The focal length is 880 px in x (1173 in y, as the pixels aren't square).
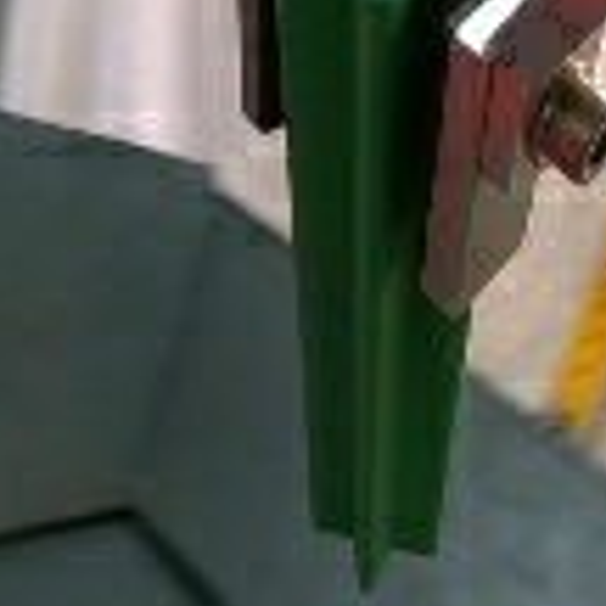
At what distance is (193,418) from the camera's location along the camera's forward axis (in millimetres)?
618

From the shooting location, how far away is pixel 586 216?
65.2cm

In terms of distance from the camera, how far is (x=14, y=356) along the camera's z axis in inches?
21.37

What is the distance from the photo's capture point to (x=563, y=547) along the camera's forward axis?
0.527 metres

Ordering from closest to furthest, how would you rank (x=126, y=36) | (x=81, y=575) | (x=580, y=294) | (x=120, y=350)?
(x=81, y=575) < (x=120, y=350) < (x=580, y=294) < (x=126, y=36)

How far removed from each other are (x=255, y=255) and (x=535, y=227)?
0.215 meters

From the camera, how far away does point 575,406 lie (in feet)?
2.050

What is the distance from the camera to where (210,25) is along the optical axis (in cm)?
89.1

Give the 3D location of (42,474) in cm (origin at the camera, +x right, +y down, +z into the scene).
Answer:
(-16.0, 7.9, 54.1)

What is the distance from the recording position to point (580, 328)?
625 millimetres

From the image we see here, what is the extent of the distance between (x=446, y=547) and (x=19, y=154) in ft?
1.091

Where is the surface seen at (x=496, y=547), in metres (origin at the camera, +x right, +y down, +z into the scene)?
(0.119, 0.113, 0.533)

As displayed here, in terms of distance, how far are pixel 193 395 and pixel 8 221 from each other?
0.156 m

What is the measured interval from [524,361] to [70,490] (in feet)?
1.136

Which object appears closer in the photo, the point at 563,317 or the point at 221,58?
the point at 563,317

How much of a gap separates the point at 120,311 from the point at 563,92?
20.81 inches

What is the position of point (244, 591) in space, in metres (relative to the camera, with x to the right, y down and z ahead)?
(-0.037, 0.136, 0.548)

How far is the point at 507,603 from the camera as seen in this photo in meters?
0.514

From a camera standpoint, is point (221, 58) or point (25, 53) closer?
point (221, 58)

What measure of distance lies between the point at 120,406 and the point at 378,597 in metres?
0.202

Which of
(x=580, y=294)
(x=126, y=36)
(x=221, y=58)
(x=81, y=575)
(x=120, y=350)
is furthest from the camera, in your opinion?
(x=126, y=36)

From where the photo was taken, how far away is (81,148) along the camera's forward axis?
619mm

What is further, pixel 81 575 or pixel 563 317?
pixel 563 317
